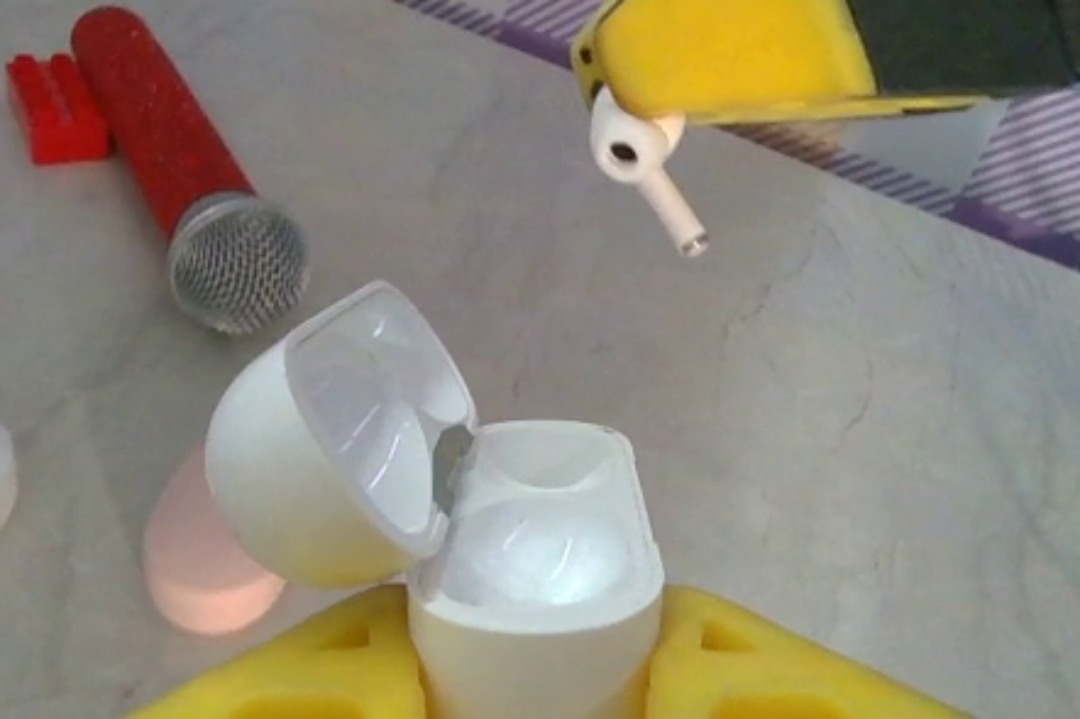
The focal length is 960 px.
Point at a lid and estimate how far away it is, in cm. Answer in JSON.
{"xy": [340, 436], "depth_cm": 7.6}
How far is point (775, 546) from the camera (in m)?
0.34
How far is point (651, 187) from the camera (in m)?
0.15
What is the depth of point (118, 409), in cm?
32.1
